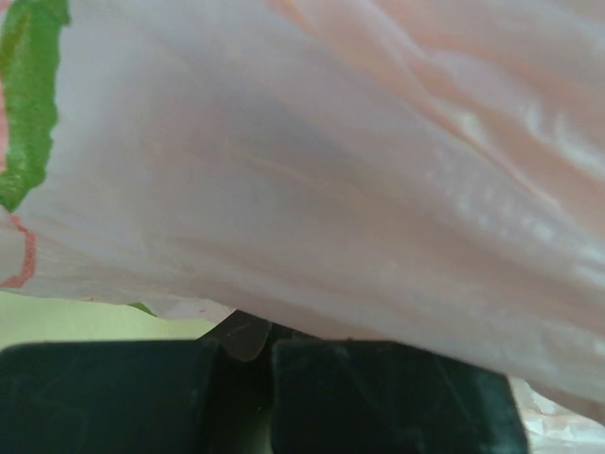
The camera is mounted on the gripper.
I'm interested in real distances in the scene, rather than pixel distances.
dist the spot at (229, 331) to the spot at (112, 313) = 22.1 centimetres
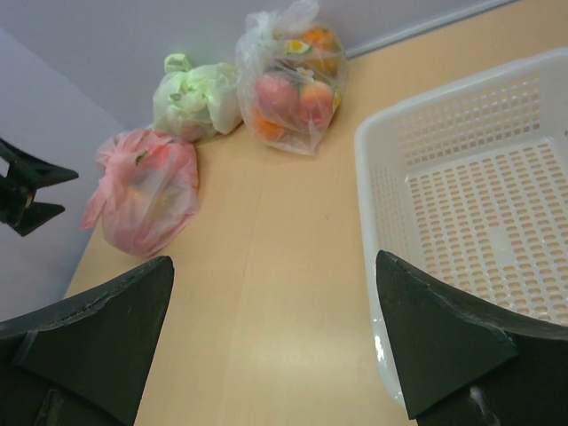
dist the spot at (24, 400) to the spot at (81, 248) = 95.8 centimetres
